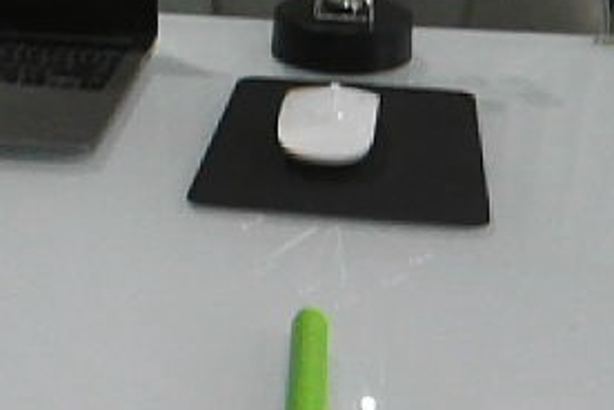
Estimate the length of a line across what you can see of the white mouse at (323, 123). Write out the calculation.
Physical size ~ 5.6 cm
Opposite edges: (279, 123), (374, 123)
Size in pixels = 374 - 279 = 95 px
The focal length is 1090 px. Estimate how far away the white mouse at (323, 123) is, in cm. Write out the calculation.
Depth = focal length * physical size / size in pixels = 1090 * 5.6 / 95 = 64.3 cm
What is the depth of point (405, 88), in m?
0.761
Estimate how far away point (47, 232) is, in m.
0.558
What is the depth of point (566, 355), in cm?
47.3
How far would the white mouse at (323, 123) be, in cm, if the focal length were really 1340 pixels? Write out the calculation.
Depth = focal length * physical size / size in pixels = 1340 * 5.6 / 95 = 79.0 cm
